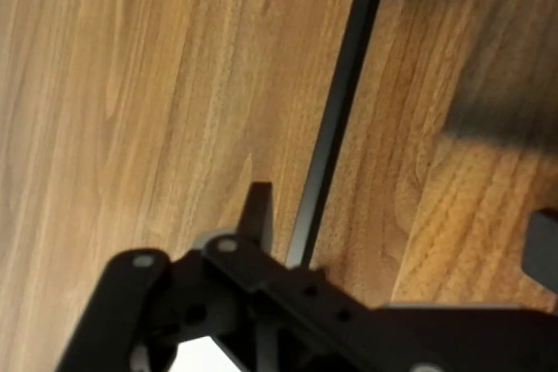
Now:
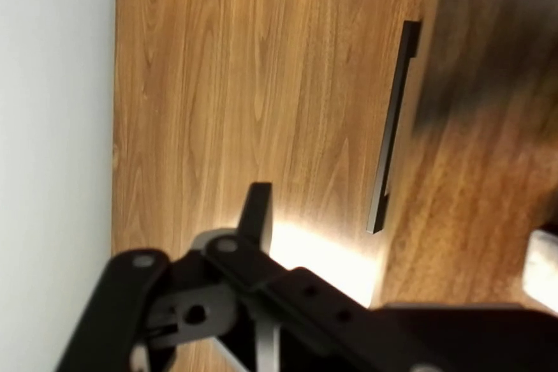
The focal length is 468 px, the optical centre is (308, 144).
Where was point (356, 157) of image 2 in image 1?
hidden
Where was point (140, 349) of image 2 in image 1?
on the gripper
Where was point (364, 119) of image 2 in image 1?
[285, 119]
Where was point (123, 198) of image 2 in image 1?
out of view
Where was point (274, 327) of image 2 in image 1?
on the gripper
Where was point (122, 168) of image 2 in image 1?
out of view
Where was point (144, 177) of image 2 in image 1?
out of view
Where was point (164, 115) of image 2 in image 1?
out of view
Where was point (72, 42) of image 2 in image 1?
out of view
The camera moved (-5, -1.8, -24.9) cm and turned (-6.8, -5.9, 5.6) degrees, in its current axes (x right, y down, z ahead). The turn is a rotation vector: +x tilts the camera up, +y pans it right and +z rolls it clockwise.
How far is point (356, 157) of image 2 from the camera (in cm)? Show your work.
Match in image 1: hidden, so can't triangulate
Depth by eye ≈ 52.8 cm
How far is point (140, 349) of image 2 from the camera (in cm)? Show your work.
Match in image 1: it moves with the camera, so can't triangulate
Depth by eye ≈ 8.2 cm
